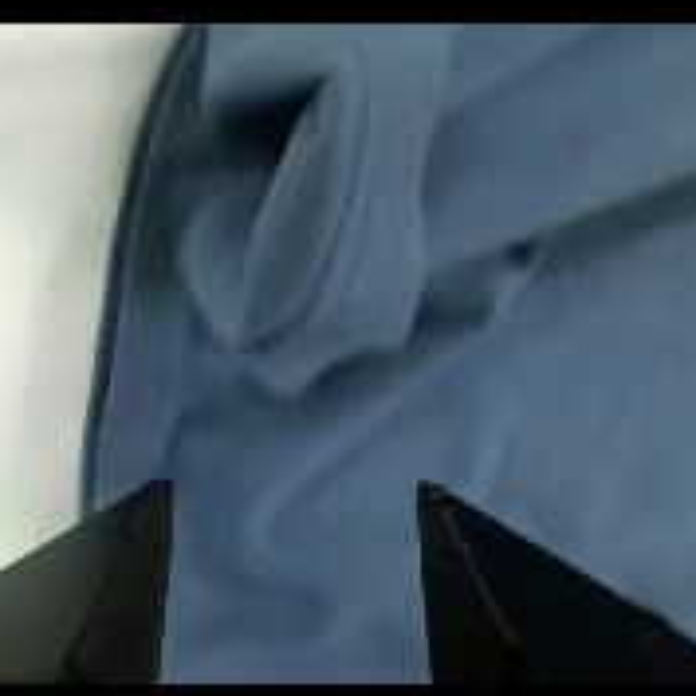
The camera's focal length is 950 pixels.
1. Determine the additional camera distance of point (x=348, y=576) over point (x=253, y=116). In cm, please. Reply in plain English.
It's 3.5 centimetres farther away.
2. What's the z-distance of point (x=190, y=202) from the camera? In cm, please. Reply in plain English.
Around 22.0 centimetres.
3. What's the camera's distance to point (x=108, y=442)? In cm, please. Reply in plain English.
Maybe 21.9 centimetres.
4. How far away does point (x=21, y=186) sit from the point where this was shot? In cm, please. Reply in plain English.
Maybe 20.1 centimetres.
